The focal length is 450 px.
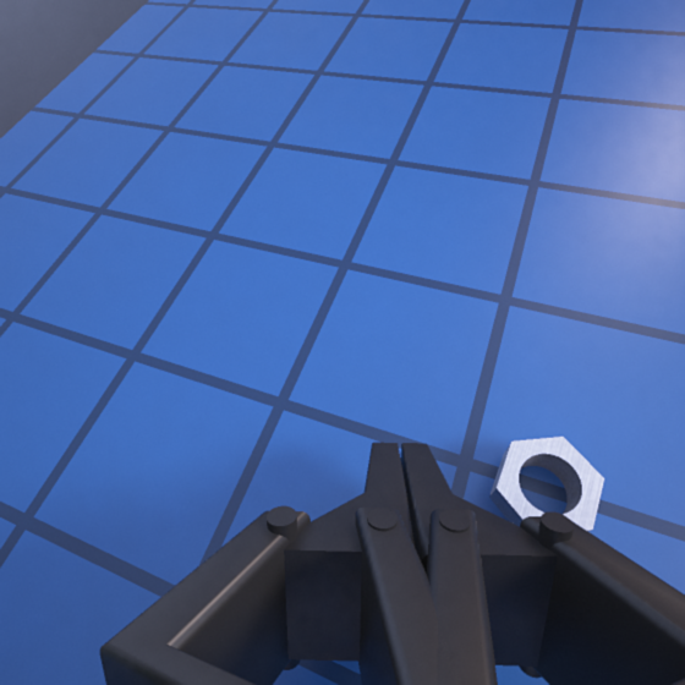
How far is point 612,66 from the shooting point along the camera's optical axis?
179mm

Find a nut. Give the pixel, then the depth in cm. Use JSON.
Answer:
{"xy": [562, 466], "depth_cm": 10.0}

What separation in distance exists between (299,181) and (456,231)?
62 millimetres

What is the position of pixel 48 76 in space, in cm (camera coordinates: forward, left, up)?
(178.4, 116.4, 105.3)

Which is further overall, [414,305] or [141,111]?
[141,111]

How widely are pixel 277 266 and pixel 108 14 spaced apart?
2.557m

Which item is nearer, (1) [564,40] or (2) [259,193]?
(2) [259,193]

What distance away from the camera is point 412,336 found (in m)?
0.129

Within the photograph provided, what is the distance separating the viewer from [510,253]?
13.9 cm

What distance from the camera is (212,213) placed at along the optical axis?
0.164m

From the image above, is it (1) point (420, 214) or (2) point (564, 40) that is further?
(2) point (564, 40)

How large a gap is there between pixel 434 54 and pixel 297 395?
0.168 meters

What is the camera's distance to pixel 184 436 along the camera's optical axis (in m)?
0.122

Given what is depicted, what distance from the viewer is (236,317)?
13.9cm

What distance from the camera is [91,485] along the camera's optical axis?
11.8cm

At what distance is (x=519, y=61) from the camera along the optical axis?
0.188 metres

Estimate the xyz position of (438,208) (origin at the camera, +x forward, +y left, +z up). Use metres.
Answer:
(0.152, -0.032, 0.045)
